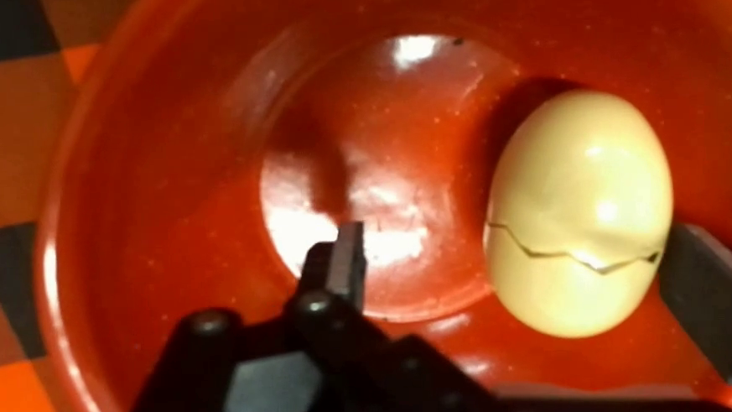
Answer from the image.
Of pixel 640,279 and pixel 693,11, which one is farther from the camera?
pixel 640,279

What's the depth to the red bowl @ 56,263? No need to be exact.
126 mm

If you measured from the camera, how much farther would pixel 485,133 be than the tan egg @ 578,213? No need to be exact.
35 mm

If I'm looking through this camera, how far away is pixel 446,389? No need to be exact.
89 mm

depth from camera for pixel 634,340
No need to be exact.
166 mm

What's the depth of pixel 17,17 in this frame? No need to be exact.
148 mm

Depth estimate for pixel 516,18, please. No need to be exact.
153 mm

